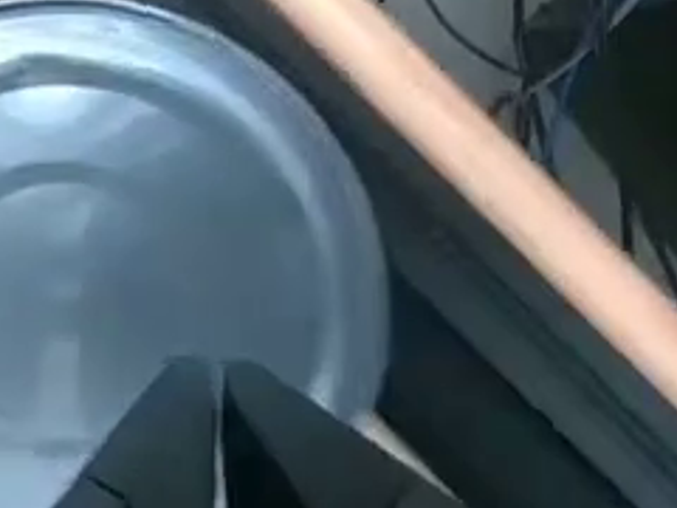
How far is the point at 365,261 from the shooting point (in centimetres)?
12.6

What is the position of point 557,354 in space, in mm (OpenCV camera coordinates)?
(40, 19, 191)

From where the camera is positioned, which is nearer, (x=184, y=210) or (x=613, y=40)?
(x=184, y=210)

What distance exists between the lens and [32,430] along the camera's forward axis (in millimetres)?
117

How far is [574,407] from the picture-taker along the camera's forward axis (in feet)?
0.628

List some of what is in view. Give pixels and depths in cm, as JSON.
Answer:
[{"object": "silver-topped can", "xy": [66, 269], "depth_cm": 11.6}]

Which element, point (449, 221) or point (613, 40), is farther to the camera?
point (613, 40)

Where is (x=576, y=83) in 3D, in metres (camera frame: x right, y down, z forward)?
(0.198, -0.148, 0.852)

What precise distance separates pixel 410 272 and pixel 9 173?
0.292 feet

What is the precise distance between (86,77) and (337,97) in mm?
70

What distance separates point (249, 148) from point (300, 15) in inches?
2.49

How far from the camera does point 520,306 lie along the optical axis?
18.9 centimetres

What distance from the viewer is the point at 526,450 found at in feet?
0.627

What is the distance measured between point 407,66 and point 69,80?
0.094 m

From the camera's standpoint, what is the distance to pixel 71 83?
0.113 meters

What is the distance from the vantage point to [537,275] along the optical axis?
0.188 meters

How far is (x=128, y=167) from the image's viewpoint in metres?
0.116

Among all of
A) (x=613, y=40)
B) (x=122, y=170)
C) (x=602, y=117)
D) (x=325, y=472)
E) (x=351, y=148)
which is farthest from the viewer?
(x=602, y=117)
